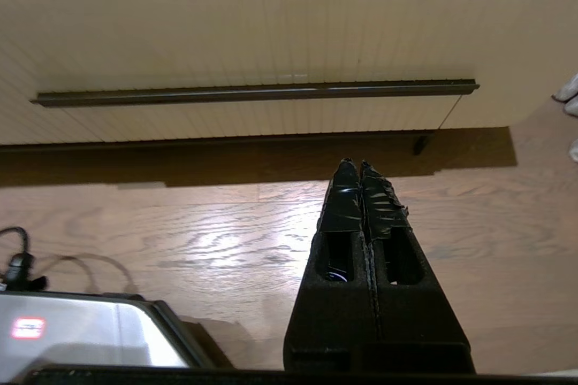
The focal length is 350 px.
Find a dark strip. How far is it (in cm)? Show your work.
Pixel: (463, 86)
Endpoints: (31, 100), (479, 86)
Size in pixels = √((479 − 31)² + (100 − 86)²) = 448 px
Physical size ≈ 59.6 cm
Distance = focal length × physical size / size in pixels = 350 × 59.6 / 448 = 46.6 cm
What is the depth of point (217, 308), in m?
0.639
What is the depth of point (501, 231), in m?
0.691
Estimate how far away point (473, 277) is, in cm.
66.2
